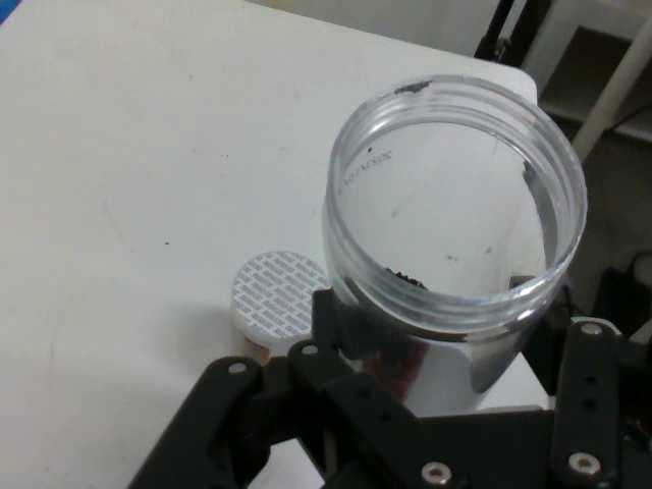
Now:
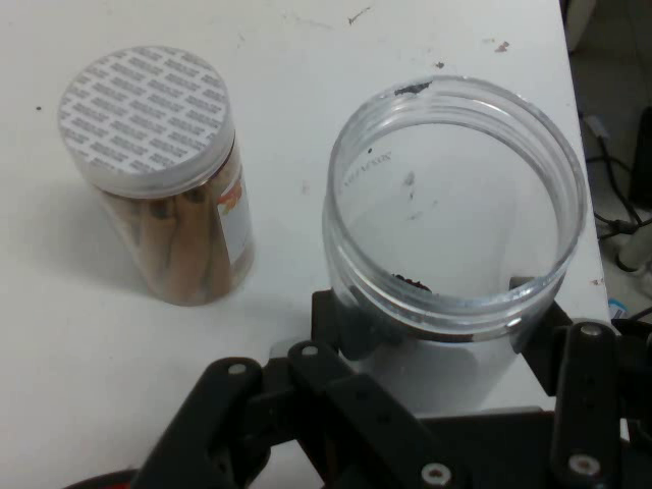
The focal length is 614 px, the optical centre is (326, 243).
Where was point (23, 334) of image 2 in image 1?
[148, 413]
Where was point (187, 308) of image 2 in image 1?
hidden
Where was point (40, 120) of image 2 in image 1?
[167, 253]
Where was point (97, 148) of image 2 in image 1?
[254, 317]
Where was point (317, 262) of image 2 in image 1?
hidden
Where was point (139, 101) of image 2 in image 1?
[279, 289]
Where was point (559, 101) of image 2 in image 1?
hidden
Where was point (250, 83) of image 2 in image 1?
[316, 246]
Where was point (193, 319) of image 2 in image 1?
hidden
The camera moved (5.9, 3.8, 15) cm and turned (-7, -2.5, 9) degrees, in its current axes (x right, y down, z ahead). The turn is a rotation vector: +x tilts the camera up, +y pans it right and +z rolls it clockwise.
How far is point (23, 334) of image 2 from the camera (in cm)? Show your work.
In image 1: (148, 413)
Lens distortion: small
With the camera's turn undone = (148, 413) rotated by (7, 2.5, -9) degrees = (203, 356)
Parallax in x = 203 - 23 = 180 px
Pixels from centre = 203 - 326 = -123 px
Depth = (focal length · move right - pixels from centre · move ahead) / parallax = (614 · 5.9 - (-123) · 15) / 180 = (3622.6 - (-1845)) / 180 = 5467.6 / 180 = 30.4 cm
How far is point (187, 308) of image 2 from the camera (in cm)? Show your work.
In image 1: hidden, so can't triangulate
Depth by eye ≈ 31.8 cm
